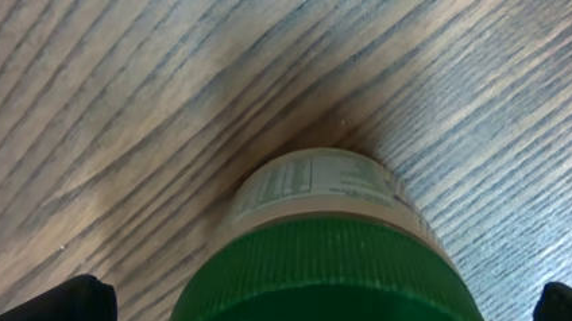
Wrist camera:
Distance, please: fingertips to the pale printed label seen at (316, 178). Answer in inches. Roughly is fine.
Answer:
1 inch
